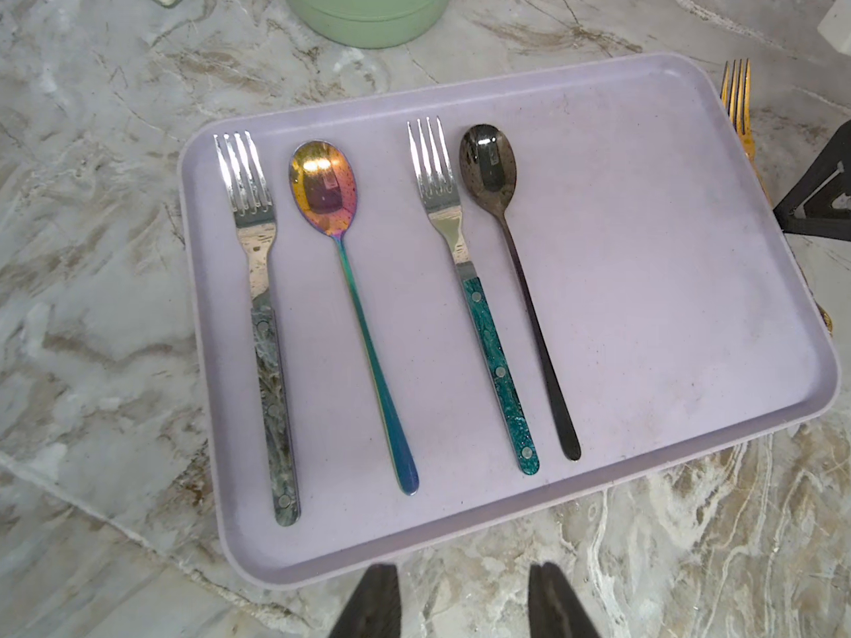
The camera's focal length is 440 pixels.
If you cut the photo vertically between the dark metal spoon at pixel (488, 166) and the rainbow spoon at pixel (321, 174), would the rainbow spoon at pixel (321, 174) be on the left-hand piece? yes
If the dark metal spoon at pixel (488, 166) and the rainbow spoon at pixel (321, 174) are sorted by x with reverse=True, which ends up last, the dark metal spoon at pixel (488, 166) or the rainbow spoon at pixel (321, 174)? the rainbow spoon
